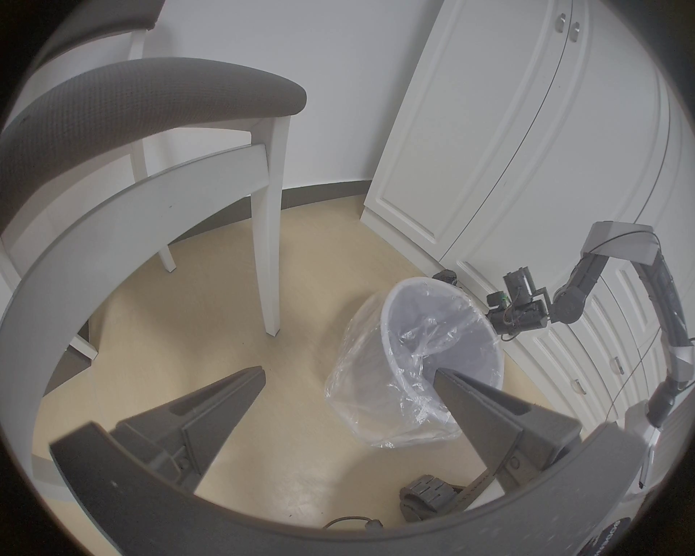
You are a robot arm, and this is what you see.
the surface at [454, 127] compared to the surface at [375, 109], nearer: the surface at [454, 127]
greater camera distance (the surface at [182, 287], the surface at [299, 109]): the surface at [182, 287]
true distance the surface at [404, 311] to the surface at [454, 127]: 23 inches
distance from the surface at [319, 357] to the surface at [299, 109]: 17 inches
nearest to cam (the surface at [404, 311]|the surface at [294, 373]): the surface at [404, 311]
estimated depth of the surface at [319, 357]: 16 inches
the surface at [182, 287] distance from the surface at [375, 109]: 40 inches
